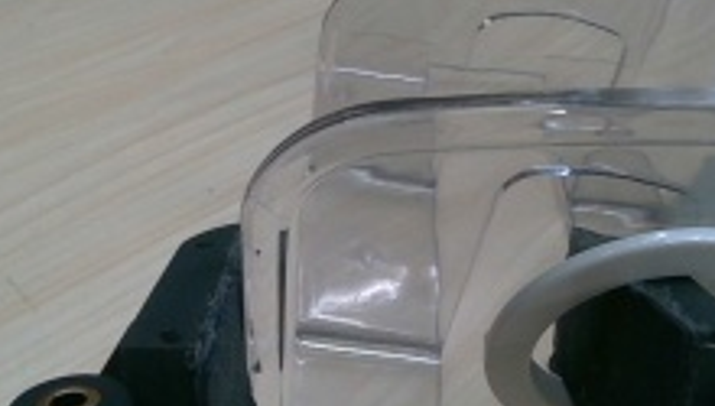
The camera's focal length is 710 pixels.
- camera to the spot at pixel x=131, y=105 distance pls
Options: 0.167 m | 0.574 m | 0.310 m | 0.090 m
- 0.310 m
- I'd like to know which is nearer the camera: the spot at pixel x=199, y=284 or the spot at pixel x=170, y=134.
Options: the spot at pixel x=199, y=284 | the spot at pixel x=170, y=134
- the spot at pixel x=199, y=284
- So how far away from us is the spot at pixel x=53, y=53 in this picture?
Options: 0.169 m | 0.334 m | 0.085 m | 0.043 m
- 0.334 m
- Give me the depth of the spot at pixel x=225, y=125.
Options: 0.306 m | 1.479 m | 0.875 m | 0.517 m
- 0.306 m
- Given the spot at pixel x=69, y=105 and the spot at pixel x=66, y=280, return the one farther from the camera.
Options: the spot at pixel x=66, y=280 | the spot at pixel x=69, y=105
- the spot at pixel x=69, y=105
